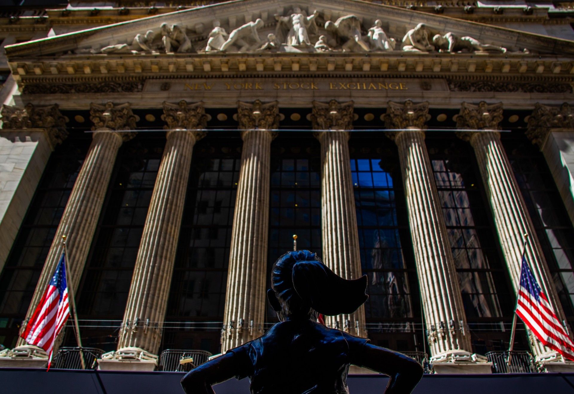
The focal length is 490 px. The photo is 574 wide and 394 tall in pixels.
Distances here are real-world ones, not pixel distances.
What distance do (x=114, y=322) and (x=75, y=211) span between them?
14.5ft

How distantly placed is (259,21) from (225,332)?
15.7 metres

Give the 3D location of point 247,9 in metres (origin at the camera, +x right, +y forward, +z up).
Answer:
(-1.95, 24.47, 9.40)

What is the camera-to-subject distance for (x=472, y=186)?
21.5 metres

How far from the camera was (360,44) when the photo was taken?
2289cm

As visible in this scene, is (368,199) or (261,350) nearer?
(261,350)

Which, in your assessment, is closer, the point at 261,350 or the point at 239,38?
the point at 261,350

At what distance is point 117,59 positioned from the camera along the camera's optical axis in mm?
22453

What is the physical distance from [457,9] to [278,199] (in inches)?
614

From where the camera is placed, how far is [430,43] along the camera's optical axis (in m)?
23.5

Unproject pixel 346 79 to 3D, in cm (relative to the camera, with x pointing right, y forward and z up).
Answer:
(276, 2264, 547)

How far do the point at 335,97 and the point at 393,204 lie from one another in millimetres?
5539

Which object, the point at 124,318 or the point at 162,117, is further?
the point at 162,117

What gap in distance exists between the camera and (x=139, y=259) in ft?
55.0

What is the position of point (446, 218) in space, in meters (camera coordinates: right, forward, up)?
(6.74, 20.67, -0.89)

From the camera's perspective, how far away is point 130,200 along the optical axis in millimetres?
21297

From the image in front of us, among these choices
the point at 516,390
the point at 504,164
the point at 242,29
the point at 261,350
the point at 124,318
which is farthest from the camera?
the point at 242,29

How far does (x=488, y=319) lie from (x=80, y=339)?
13.6 metres

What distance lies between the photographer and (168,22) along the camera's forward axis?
24.0 metres

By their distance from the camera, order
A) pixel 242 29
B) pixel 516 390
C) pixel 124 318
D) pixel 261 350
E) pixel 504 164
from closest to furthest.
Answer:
pixel 261 350, pixel 516 390, pixel 124 318, pixel 504 164, pixel 242 29

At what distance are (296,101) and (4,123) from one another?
1295cm

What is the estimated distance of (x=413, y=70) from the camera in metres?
22.5

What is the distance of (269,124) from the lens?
21203mm
